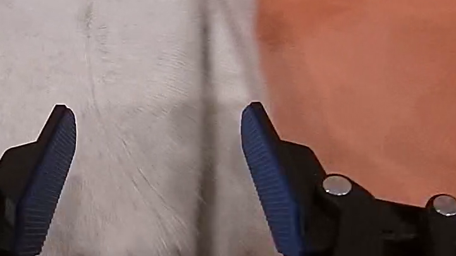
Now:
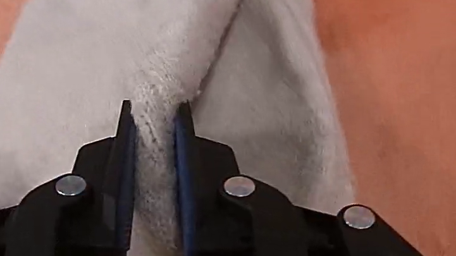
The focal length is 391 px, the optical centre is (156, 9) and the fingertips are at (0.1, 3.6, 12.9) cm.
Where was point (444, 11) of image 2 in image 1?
[397, 7]
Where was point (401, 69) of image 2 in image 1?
[347, 68]
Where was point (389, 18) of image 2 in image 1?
[337, 14]
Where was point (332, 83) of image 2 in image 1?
[270, 83]
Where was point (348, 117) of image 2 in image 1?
[288, 119]
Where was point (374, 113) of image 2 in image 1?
[315, 115]
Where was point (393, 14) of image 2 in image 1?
[341, 9]
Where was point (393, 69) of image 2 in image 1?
[337, 67]
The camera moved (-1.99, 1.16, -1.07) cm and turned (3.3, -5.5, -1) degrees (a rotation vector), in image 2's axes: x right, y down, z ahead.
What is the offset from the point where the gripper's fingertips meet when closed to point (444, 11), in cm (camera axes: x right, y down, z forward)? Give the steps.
Same point in image 1: (397, 7)
Lens distortion: noticeable, but triangulation still works here
With the camera's turn undone = (397, 7) rotated by (-3.3, 5.5, 1) degrees = (453, 35)
Disparity in y = 35 - 11 = 24 px
Pixels from centre = 35 - 9 = 26 px
Depth = (focal length · move down - pixels from centre · move ahead) / disparity = (391 · 1.16 - 26 · (-1.07)) / 24 = (453.56 - (-27.82)) / 24 = 481.38 / 24 = 20.1 cm
Right of the camera ≈ 18.5 cm
Down from the camera ≈ 0.2 cm
Offset = (right, down, depth) - fingertips = (18.5, 0.2, 20.1) - (0.1, 3.6, 12.9) = (18.4, -3.4, 7.2) cm
Between the fingers? no
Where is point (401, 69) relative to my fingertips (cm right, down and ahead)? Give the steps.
Same point in image 1: (347, 68)
Lens distortion: too large to triangulate
Depth ≈ 20.7 cm
Right of the camera ≈ 15.2 cm
Down from the camera ≈ 3.8 cm
Offset = (right, down, depth) - fingertips = (15.2, 3.8, 20.7) - (0.1, 3.6, 12.9) = (15.1, 0.2, 7.8) cm
Between the fingers? no
